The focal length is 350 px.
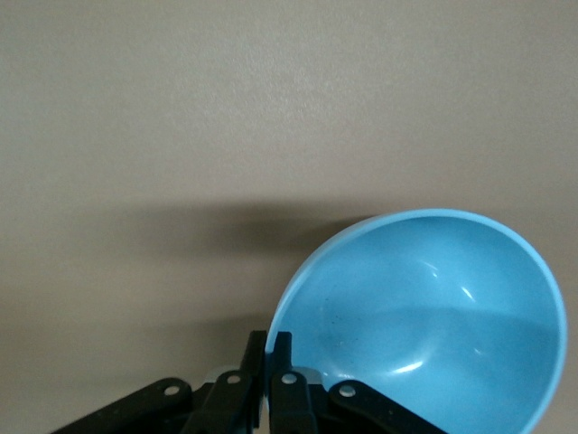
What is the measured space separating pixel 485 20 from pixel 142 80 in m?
0.176

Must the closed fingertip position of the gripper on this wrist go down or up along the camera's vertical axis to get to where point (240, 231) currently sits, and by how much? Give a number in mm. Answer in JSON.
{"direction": "up", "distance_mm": 56}

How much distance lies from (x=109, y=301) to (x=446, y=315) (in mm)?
187

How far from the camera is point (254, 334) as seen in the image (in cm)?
15.6

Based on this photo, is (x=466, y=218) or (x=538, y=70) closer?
(x=466, y=218)

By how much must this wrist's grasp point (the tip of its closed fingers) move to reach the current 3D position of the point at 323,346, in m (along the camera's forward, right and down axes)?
(0.020, 0.027, 0.004)

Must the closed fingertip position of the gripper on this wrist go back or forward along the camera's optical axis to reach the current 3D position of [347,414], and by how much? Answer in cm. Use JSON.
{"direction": "back", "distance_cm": 6.3}

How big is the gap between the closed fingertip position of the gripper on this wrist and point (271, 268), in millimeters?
48

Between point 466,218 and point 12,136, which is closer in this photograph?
point 466,218

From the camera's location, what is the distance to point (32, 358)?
0.206 meters

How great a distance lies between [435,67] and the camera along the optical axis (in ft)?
0.586

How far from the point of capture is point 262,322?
0.666 ft

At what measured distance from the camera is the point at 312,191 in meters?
0.189

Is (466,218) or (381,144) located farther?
(381,144)

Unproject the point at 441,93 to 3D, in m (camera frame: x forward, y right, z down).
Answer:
(0.181, 0.078, -0.066)

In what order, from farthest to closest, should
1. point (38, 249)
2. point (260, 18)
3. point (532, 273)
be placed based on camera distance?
point (38, 249) > point (260, 18) > point (532, 273)

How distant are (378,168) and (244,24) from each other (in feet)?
0.328

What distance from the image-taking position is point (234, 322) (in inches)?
7.99

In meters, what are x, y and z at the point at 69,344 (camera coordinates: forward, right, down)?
(0.205, -0.131, 0.073)

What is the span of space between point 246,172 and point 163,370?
0.129 meters

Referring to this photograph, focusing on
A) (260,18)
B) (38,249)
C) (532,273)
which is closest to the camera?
(532,273)

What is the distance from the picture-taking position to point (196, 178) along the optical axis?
7.37 inches

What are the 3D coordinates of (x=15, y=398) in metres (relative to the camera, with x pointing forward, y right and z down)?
(0.211, -0.167, 0.107)

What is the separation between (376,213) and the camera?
0.192 m

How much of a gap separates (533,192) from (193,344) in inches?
8.31

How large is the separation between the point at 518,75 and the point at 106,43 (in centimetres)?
21.1

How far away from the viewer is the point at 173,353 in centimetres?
20.6
